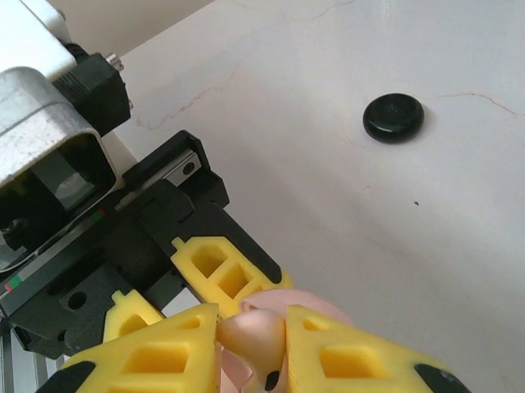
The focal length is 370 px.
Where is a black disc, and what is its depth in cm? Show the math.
Location: (393, 117)
Edges: (363, 118), (423, 118)
Size in the image = 423 - 363 = 60 px
Real size ~ 4.8 cm
Distance from the camera = focal length * real size / size in the image = 370 * 4.8 / 60 = 29.6 cm
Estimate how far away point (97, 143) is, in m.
0.09
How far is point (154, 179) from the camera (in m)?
0.15
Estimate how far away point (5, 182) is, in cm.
7.2
